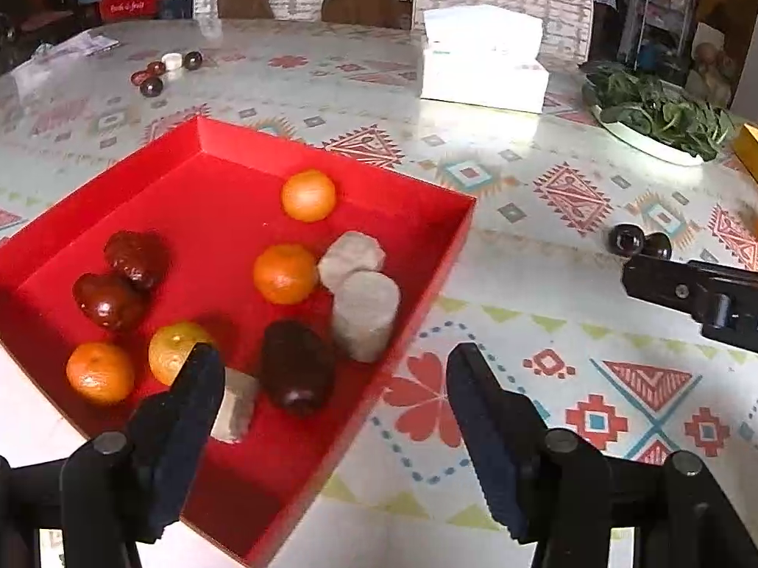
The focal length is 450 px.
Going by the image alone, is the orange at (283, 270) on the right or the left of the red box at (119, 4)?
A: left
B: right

B

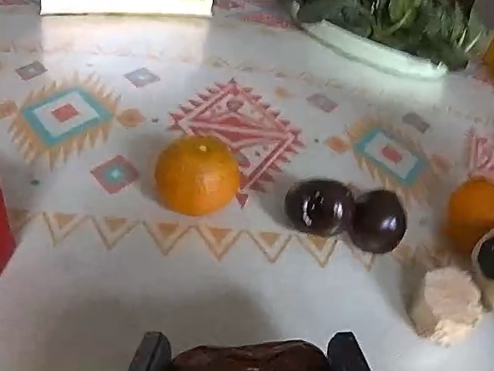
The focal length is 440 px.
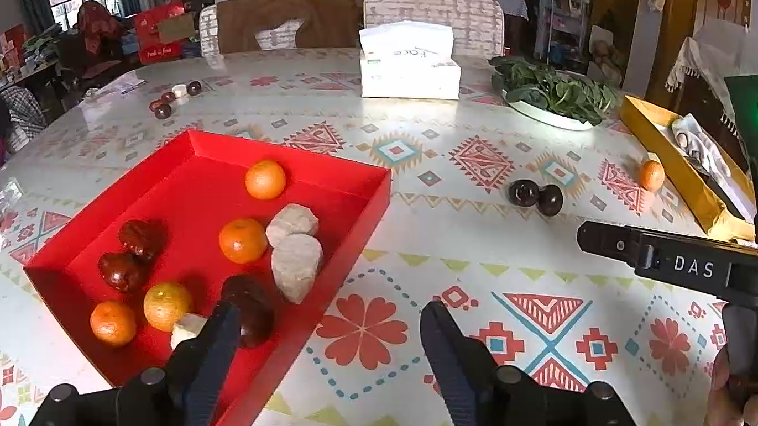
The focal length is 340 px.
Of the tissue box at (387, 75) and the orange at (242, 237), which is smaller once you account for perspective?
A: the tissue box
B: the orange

B

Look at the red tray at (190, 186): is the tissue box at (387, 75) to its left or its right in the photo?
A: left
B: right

B

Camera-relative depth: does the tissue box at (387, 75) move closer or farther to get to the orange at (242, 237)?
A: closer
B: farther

A

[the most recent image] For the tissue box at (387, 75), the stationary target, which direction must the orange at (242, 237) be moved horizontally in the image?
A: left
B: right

B

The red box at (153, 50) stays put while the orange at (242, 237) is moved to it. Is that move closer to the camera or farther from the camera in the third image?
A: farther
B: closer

A

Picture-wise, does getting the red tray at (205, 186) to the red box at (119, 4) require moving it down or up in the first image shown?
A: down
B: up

B

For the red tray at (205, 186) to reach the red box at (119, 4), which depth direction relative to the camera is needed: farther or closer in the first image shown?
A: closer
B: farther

B

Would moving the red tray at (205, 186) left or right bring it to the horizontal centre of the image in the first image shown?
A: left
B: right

B

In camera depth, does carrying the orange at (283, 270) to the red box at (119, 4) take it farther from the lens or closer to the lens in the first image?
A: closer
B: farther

B

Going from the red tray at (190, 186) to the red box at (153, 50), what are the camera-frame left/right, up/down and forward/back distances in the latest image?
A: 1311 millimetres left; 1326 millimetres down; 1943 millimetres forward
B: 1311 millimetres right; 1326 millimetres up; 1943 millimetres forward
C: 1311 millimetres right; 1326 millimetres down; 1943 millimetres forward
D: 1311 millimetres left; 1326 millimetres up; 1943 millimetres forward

D

